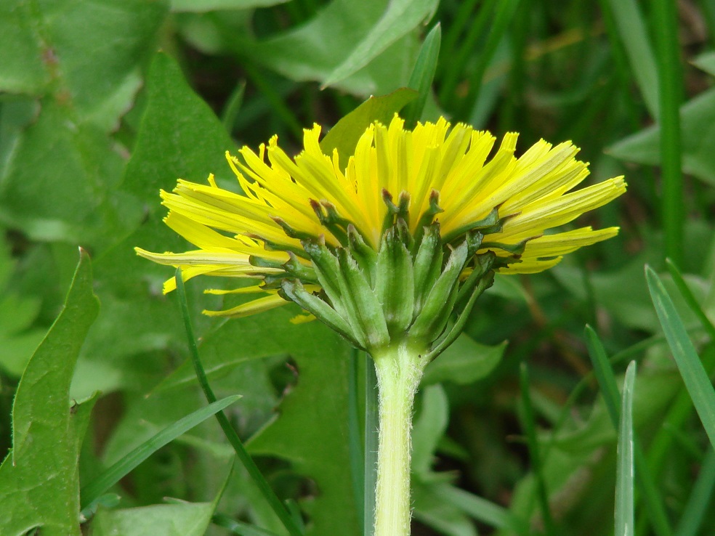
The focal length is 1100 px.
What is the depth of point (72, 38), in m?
0.11
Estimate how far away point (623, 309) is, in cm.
12.7
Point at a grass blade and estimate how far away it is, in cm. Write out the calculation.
Pixel: (535, 449)
Edges: (522, 362), (549, 534)
Span in the image = √((549 - 522)² + (534 - 362)²) = 174 px
Physical span ≈ 1.7 cm
Distance = focal length · physical span / span in the image = 1100 · 1.7 / 174 = 10.7 cm
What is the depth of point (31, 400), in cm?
8.4
